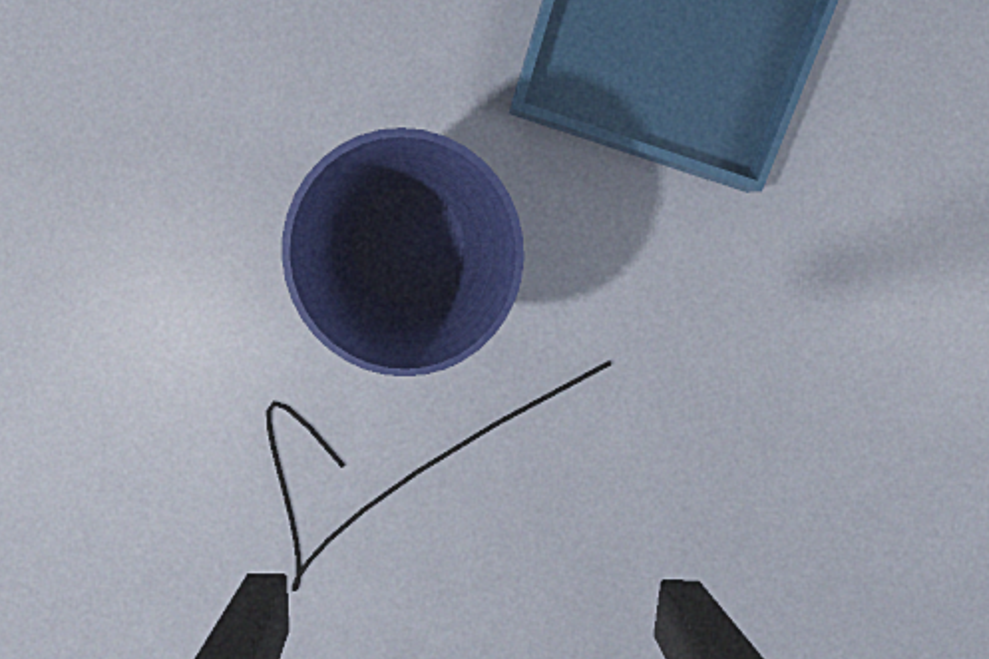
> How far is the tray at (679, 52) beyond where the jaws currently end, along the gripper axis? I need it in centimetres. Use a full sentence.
Along the tool axis, the tray at (679, 52) sits beyond the tool tip by 25.0 cm.
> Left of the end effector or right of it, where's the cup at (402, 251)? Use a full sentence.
For alignment with the cup at (402, 251), the direction of travel is left.
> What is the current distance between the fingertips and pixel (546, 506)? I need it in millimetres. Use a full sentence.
From the fingertips, the distance to pixel (546, 506) comes to 273 mm.
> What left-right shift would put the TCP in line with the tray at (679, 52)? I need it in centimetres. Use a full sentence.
Measured sideways from the fingers, the position of the tray at (679, 52) is 11.3 cm to the right.
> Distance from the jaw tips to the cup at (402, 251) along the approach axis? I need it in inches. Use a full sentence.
Along the tool axis, the cup at (402, 251) sits beyond the tool tip by 9.7 in.
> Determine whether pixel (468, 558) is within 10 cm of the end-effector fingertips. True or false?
false
